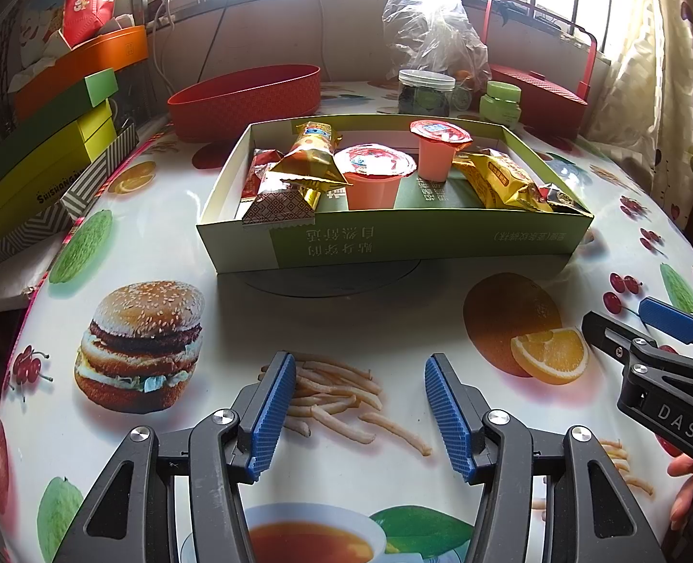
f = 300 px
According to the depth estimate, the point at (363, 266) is 0.162 m from the camera.
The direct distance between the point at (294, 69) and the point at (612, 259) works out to 0.482 m.
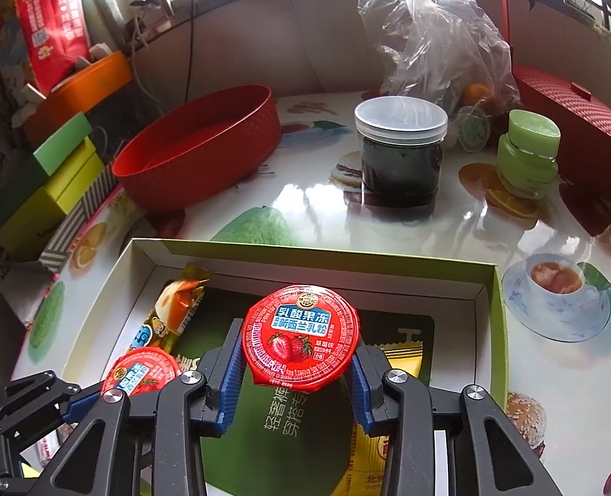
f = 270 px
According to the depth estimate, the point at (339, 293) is 0.154 m from the camera.
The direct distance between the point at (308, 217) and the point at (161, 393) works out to 0.160 m.
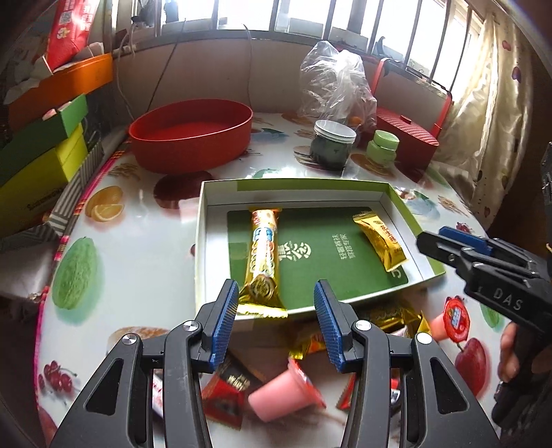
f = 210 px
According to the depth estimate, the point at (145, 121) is 0.304 m from the camera.
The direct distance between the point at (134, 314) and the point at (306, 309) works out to 0.146 m.
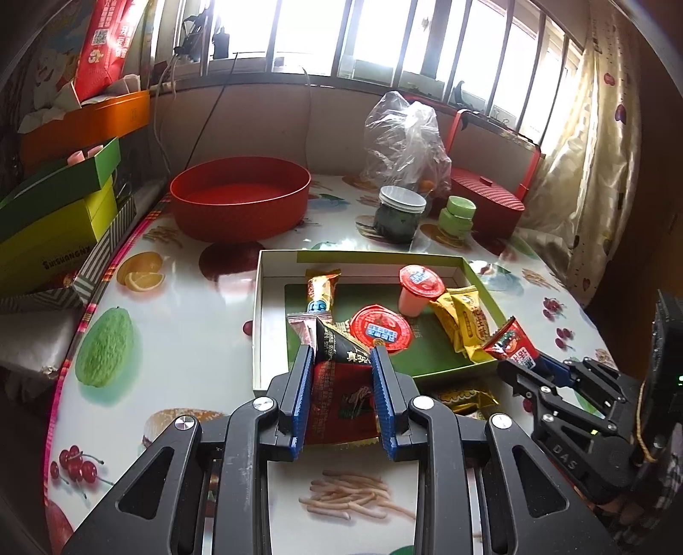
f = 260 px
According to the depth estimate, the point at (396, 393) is 0.084 m from the camera.
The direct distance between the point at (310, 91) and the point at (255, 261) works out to 0.398 m.
